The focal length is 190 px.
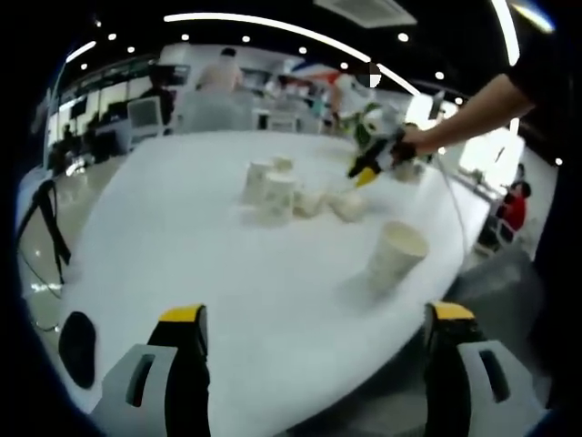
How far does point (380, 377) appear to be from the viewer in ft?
0.503

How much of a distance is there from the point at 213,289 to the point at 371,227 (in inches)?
12.97

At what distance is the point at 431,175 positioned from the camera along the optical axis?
1.255m

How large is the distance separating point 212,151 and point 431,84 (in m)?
5.027

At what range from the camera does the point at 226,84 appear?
173.2 cm

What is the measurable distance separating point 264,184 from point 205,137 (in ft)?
2.511

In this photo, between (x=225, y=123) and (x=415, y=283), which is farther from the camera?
(x=225, y=123)

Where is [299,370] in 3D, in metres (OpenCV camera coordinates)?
(-0.011, 0.146, 0.153)

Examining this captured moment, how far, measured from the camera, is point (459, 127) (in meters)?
0.289

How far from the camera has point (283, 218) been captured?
0.334 m

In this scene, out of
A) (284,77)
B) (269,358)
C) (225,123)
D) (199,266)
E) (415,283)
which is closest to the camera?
(269,358)

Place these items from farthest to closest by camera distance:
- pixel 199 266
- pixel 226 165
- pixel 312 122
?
pixel 312 122, pixel 226 165, pixel 199 266

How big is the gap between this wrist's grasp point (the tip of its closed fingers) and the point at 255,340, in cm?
10.2

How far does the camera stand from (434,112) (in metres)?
1.576

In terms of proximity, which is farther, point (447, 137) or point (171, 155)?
point (171, 155)

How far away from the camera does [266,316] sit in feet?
0.650

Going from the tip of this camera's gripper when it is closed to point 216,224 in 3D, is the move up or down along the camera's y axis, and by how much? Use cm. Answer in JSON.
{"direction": "up", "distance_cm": 4.9}

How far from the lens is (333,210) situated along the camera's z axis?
42.4 cm

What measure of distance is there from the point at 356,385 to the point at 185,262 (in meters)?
0.261

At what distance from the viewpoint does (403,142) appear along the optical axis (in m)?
0.360

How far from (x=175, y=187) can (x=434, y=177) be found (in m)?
1.526

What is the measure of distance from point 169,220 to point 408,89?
601.0 centimetres

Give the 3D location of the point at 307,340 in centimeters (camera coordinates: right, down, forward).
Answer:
(-0.3, 12.7, 18.4)

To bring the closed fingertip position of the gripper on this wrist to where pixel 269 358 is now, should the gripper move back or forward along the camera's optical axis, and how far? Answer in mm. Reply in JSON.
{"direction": "forward", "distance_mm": 33}

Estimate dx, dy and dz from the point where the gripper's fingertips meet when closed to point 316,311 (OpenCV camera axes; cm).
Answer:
(1.0, 5.6, 9.4)

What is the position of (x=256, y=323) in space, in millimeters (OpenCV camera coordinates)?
(-59, 110, 188)
